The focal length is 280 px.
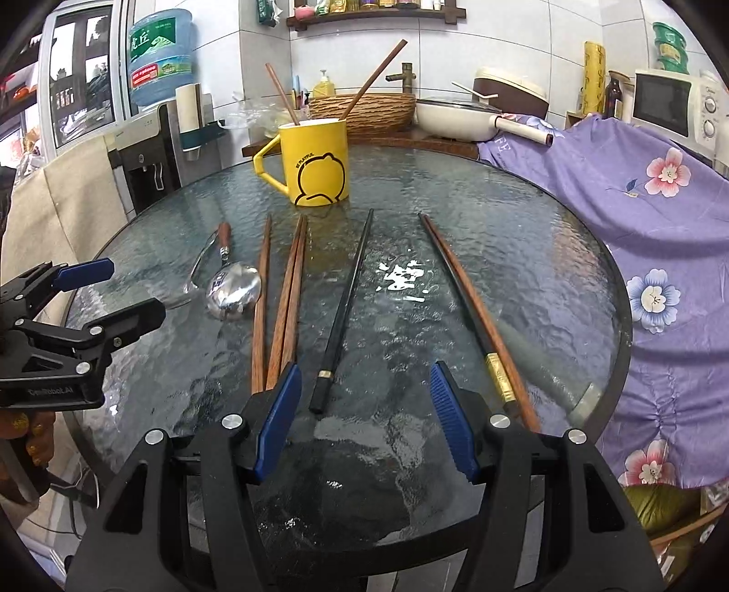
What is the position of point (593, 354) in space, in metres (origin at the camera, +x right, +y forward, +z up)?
(0.163, 0.146, -0.044)

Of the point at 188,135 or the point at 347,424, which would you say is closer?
the point at 347,424

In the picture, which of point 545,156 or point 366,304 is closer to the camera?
point 366,304

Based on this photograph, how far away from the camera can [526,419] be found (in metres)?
0.12

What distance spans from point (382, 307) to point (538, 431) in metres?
0.13

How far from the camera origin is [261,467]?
61mm

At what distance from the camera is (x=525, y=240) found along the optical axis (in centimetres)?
26.6

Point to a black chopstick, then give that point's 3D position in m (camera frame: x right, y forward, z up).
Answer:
(344, 305), at (-0.013, 0.193, -0.008)

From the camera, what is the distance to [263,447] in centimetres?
6.8

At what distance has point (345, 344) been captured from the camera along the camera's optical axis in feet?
0.55

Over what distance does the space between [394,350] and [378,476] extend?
2.98 inches

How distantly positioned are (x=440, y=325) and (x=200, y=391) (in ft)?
0.52

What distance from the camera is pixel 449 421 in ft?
0.29

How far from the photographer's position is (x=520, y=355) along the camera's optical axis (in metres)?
0.15

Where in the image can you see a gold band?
[499, 375]

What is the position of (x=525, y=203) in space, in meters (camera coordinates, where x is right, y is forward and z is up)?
(0.240, 0.353, 0.134)

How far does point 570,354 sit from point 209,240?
0.36 metres

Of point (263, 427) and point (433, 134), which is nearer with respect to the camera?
point (263, 427)

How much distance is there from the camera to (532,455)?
6.1cm
